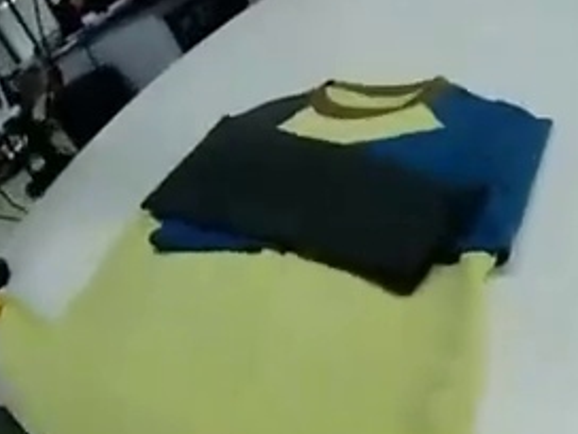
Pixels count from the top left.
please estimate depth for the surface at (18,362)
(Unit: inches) 11.7 in
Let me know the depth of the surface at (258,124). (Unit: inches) 18.2 in
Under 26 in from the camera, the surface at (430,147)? yes
